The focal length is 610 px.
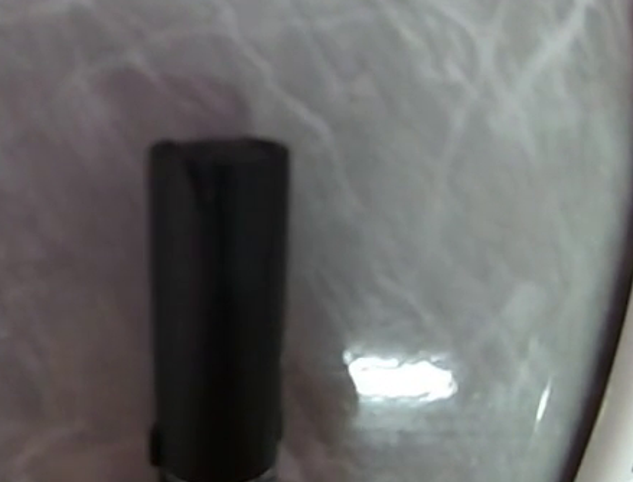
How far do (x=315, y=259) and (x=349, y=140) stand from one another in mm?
15

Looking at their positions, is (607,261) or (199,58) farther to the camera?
(607,261)

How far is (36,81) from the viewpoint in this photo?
6.1 centimetres

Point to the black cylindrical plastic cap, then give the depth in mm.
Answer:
[218, 296], 59 mm

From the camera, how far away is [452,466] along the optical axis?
0.092 metres

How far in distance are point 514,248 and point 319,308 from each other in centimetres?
2.9

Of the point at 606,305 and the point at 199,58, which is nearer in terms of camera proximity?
the point at 199,58

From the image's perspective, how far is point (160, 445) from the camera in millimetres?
67

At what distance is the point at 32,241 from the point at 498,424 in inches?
2.93

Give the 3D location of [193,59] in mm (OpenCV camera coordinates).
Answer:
(-13, -20, 65)

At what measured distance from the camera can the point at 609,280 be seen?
3.51 inches

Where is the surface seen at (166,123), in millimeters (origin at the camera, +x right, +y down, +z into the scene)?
(-17, -13, 66)

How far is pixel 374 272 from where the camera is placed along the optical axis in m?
0.078

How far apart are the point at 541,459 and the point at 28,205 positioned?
92 mm

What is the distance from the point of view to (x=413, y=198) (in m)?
0.076

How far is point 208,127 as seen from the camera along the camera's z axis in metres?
0.068

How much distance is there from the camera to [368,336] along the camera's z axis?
3.18 inches
